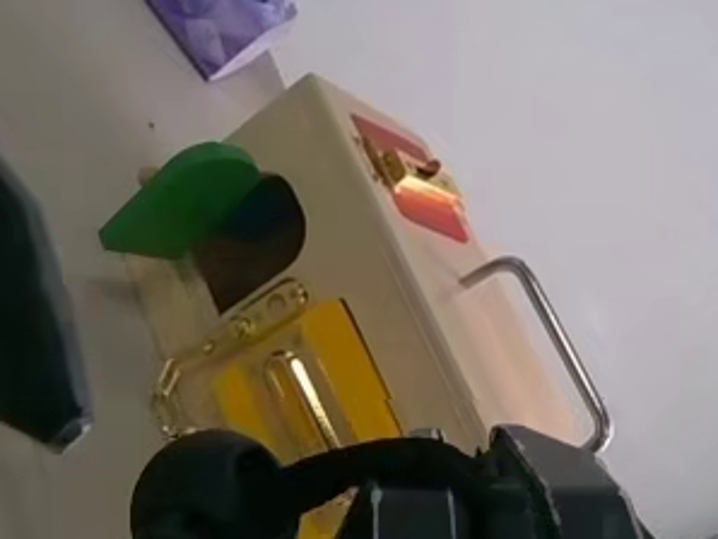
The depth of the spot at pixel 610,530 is 7.2 cm.
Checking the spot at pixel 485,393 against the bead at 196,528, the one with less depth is the bead at 196,528.
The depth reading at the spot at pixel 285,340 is 37.5 cm.
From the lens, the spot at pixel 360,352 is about 36.4 cm away.
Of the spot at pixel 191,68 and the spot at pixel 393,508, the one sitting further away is the spot at pixel 191,68.
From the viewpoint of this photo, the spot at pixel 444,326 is 36.0 cm away.
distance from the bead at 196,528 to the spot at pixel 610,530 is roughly 4.3 cm
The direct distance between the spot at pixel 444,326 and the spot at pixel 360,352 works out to 3.4 cm.
